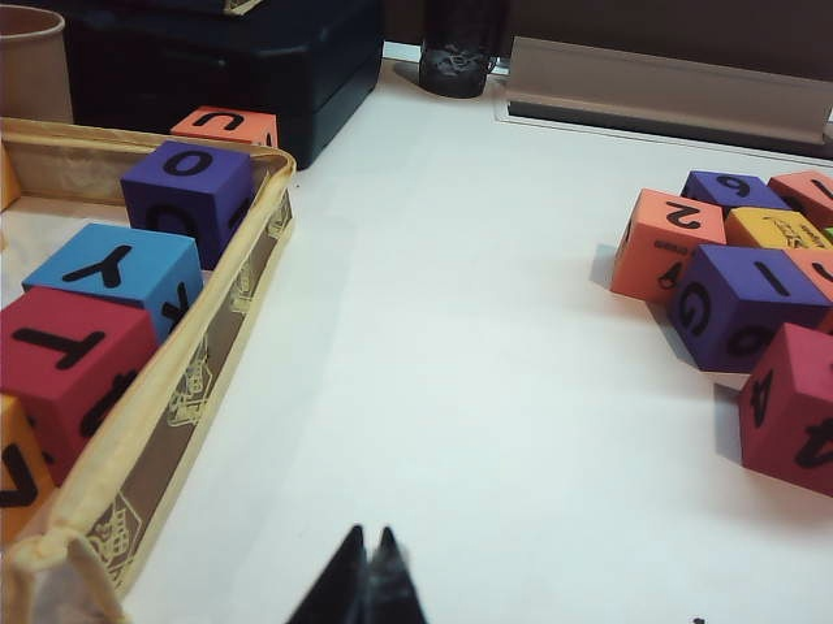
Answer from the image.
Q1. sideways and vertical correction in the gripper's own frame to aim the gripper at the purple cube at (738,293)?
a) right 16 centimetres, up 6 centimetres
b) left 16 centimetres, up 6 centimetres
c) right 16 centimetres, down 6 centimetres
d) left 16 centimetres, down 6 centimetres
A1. c) right 16 centimetres, down 6 centimetres

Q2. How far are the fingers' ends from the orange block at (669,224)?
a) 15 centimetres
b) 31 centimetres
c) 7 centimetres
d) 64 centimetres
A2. b) 31 centimetres

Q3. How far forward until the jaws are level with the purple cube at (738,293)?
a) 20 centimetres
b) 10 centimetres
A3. a) 20 centimetres

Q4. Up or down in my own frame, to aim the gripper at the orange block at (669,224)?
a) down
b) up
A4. a) down

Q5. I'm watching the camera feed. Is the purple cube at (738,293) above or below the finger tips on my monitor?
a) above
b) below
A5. a) above

